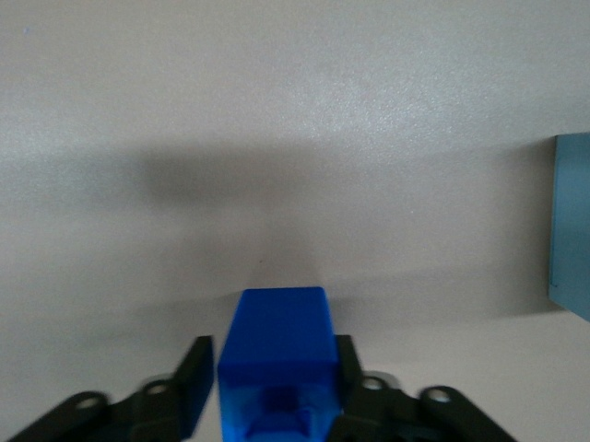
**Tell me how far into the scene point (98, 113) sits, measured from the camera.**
175mm

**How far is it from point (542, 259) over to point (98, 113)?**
246mm

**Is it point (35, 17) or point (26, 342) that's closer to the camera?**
Point (35, 17)

